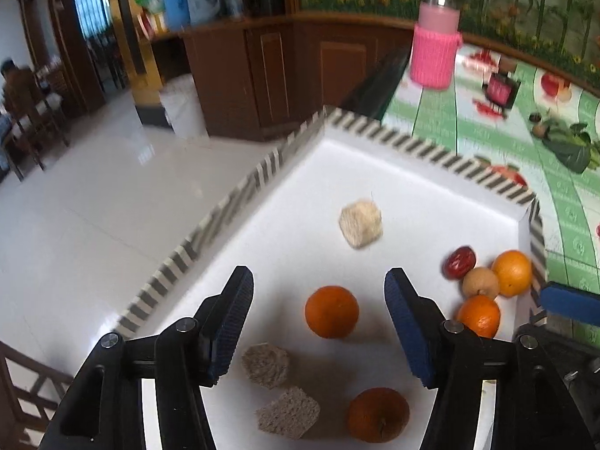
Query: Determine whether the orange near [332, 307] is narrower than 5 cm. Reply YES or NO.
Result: YES
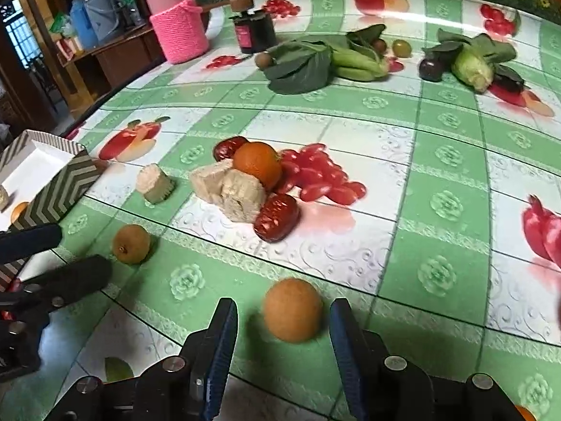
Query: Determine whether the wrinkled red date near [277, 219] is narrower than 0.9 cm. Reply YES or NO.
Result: NO
